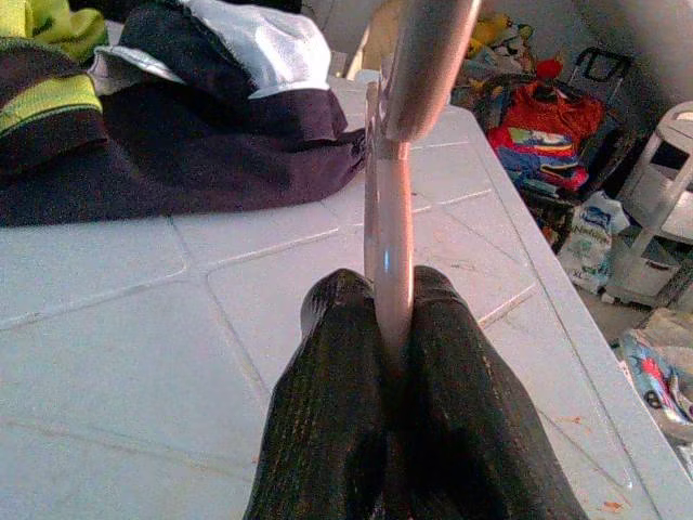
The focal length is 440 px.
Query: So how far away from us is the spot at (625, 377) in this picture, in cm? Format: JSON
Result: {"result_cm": 22.1}
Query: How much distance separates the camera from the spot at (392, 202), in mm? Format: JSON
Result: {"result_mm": 81}
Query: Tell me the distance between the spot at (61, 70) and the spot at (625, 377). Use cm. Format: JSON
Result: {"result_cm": 35.1}
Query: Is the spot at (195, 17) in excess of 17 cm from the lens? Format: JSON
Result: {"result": true}
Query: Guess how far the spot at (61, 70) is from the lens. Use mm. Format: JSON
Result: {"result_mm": 253}
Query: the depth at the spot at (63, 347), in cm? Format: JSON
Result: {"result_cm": 16.0}
